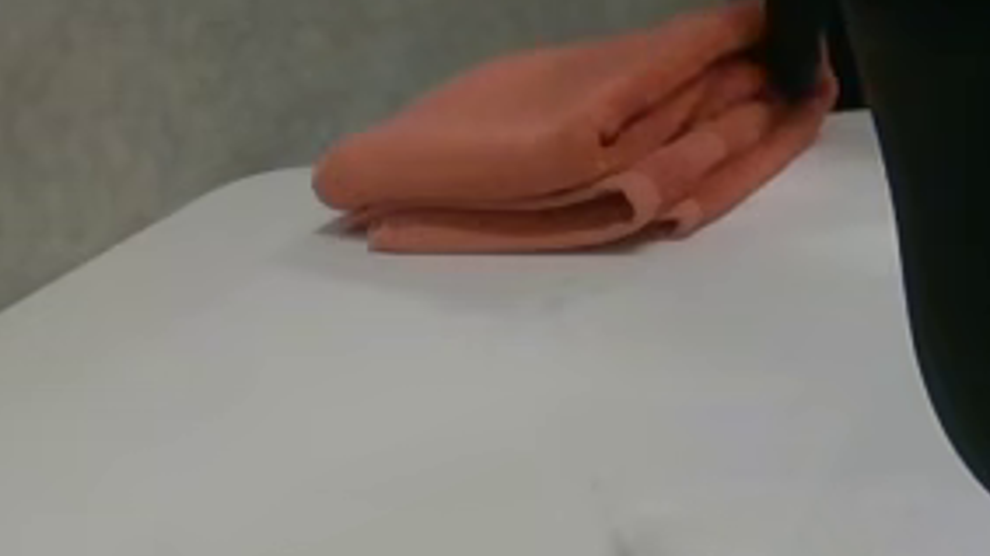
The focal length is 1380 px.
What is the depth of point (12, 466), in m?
0.585
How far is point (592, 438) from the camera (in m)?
0.462
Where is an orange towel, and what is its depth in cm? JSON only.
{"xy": [641, 134], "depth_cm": 61.3}
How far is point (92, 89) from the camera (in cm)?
89.5
